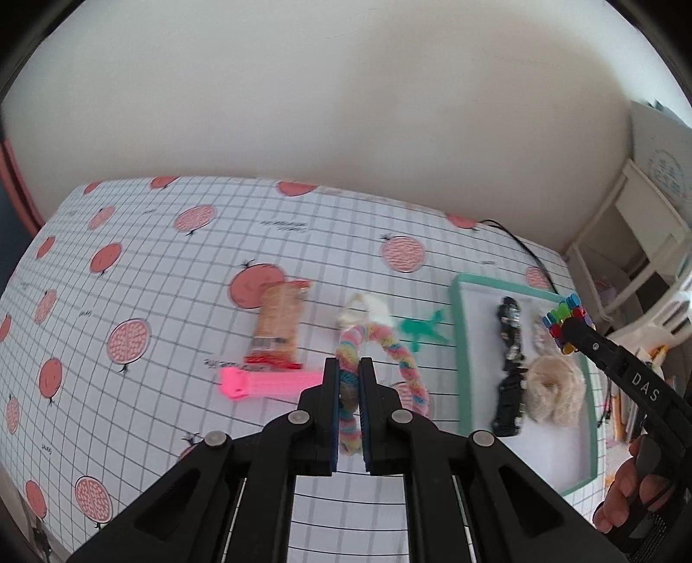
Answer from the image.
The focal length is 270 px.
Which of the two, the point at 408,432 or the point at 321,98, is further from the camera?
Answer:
point at 321,98
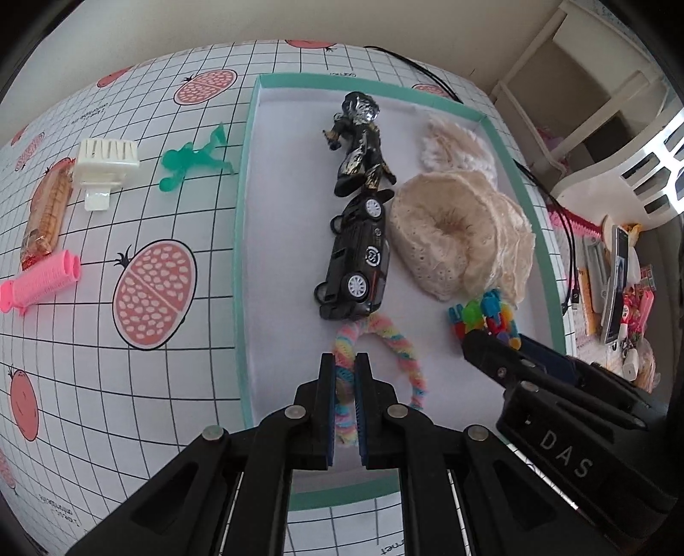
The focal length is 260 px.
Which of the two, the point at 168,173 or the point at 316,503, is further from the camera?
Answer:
point at 168,173
